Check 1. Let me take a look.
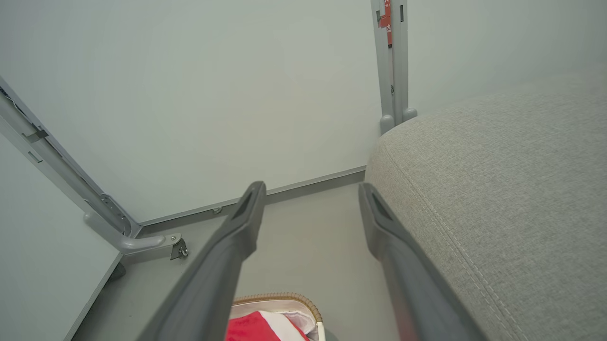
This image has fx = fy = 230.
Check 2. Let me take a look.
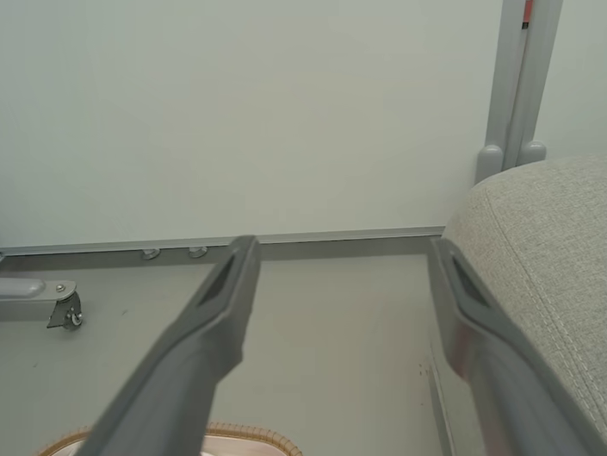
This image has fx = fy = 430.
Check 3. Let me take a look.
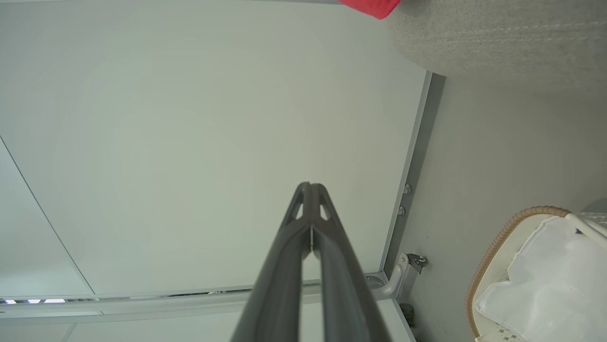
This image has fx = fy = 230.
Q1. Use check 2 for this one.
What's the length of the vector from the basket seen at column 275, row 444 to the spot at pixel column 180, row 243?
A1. 53.6cm.

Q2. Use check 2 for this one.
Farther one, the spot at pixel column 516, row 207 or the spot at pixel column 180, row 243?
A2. The spot at pixel column 180, row 243.

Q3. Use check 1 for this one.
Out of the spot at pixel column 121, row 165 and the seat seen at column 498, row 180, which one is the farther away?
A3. The spot at pixel column 121, row 165.

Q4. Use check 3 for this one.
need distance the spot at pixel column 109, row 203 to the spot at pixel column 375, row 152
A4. 86.9cm.

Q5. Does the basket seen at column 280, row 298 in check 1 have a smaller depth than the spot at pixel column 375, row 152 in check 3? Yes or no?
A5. Yes.

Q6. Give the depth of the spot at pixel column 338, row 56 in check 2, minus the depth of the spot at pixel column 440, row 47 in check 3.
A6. 39.8cm.

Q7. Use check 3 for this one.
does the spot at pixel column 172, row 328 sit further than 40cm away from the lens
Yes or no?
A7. Yes.

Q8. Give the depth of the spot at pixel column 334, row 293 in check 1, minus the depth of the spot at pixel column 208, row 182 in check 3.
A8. -15.8cm.

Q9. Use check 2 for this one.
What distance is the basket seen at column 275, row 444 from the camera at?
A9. 41.5cm.

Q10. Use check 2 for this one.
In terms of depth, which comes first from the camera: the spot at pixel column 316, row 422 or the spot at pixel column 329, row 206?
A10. The spot at pixel column 316, row 422.

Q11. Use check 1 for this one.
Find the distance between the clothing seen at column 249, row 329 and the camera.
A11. 43.1cm.

